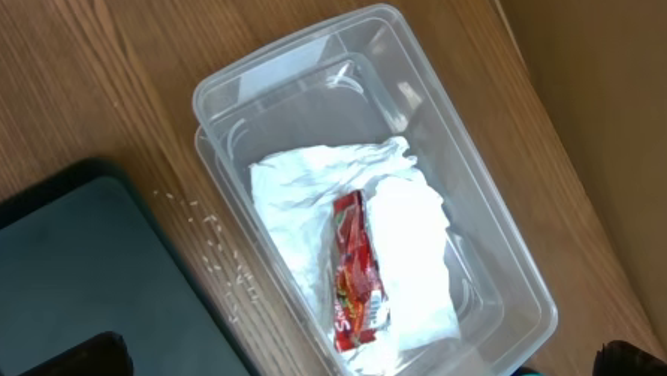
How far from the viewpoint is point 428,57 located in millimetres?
514

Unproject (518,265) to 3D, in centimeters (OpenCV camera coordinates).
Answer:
(16.0, 6.7, 40.9)

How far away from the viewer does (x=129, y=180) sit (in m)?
0.42

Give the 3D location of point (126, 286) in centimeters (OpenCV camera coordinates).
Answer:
(-17.2, 8.2, 41.5)

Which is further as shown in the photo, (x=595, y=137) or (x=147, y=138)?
(x=595, y=137)

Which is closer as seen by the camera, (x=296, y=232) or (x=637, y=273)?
(x=296, y=232)

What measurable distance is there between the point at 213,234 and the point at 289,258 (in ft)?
0.23

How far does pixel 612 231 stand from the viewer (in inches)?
21.72

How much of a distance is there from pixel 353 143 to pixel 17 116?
0.938 feet

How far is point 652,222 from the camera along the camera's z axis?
0.49 m

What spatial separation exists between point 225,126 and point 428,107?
0.18 m

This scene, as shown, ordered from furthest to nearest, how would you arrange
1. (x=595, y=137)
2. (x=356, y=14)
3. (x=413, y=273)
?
(x=595, y=137) → (x=413, y=273) → (x=356, y=14)

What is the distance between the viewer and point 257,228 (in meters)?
0.41

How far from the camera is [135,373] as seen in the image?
411mm

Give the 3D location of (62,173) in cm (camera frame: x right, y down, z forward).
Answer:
(-22.2, -1.2, 41.1)

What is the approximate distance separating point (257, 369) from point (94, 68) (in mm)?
298

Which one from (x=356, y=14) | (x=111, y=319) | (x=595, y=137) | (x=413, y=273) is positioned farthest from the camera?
(x=595, y=137)

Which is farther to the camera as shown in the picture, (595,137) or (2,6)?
(595,137)

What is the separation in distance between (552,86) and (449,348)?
315 mm

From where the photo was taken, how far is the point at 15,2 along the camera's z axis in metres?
0.42

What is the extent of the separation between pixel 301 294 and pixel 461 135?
187 millimetres

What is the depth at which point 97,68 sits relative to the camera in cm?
42.9

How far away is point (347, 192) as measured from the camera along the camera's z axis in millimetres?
441
